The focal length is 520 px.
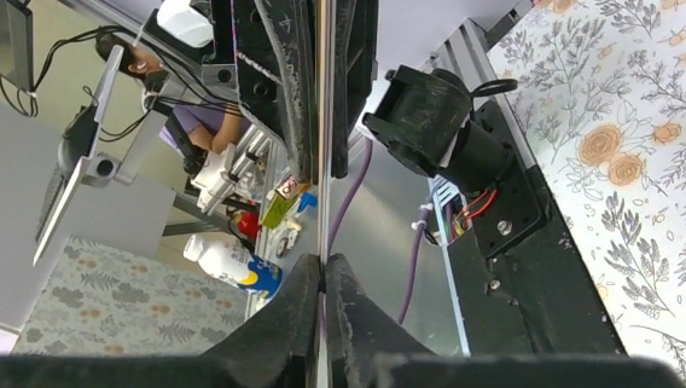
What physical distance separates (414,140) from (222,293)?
2.076 meters

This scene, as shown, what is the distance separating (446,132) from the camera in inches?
18.48

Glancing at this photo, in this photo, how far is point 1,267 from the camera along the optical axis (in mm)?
1902

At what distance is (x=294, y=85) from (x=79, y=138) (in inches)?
21.98

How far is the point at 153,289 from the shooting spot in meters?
2.222

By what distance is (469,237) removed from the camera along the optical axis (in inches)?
20.96

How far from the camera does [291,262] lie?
0.868 m

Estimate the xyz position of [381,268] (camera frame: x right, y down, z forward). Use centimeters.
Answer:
(4.6, 9.2, 64.1)

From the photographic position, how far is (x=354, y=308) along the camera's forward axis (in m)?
0.097

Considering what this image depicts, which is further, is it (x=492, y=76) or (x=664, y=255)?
(x=492, y=76)

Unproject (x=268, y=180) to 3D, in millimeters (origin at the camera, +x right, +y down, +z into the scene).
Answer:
(-173, -31, 1209)

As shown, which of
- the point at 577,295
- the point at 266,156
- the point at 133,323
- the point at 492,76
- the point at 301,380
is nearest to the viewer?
the point at 301,380

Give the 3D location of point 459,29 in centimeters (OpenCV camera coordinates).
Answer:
(17.0, -24.1, 77.2)

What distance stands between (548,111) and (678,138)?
146mm

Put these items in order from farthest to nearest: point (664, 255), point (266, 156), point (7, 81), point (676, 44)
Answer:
point (266, 156), point (7, 81), point (676, 44), point (664, 255)

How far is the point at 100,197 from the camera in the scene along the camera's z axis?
2504 mm

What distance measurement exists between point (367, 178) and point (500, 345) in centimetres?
39.3

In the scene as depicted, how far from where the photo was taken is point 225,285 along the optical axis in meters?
2.412

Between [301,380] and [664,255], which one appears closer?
[301,380]

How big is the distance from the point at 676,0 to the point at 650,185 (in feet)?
0.601

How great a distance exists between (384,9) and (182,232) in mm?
2357

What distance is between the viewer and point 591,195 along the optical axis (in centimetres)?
43.9

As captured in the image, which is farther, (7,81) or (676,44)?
(7,81)
